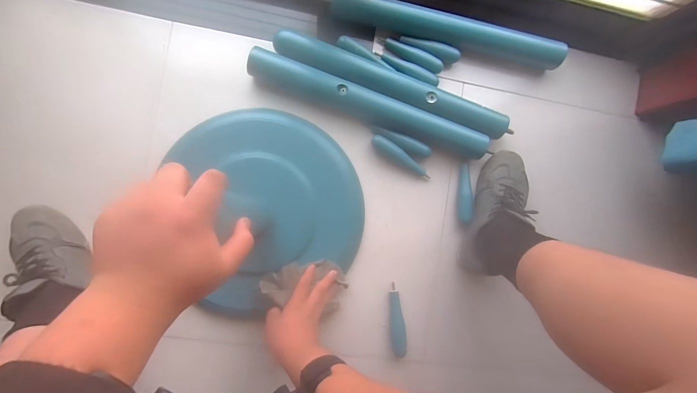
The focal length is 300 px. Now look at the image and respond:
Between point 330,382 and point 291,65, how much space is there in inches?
19.99

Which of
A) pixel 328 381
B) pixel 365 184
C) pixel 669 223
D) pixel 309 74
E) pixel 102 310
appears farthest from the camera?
pixel 669 223

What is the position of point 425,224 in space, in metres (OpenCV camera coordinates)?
(0.161, 0.058, 0.633)

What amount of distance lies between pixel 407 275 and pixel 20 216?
0.699m

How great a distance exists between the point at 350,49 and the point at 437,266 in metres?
0.469

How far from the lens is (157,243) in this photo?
231 millimetres

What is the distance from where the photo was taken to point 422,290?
2.060 ft

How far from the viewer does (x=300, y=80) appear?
22.36 inches

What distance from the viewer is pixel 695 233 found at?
637 millimetres

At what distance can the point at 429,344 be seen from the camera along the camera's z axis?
613 millimetres

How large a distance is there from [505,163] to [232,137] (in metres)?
0.528

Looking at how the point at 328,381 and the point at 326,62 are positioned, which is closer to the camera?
the point at 328,381

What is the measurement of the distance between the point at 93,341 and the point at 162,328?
43mm

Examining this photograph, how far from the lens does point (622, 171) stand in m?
0.672

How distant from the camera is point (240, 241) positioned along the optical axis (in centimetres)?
27.4

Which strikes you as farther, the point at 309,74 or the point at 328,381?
the point at 309,74

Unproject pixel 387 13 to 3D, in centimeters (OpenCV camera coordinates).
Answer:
(7.6, -36.1, 59.9)

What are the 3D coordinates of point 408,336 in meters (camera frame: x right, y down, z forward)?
(0.121, 0.282, 0.613)

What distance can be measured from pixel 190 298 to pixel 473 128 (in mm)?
557

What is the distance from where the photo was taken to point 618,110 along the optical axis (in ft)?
2.228

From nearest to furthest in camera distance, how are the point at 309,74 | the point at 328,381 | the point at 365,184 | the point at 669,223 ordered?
1. the point at 328,381
2. the point at 309,74
3. the point at 365,184
4. the point at 669,223

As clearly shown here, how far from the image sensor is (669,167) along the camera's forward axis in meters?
0.644

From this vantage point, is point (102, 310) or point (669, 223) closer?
point (102, 310)
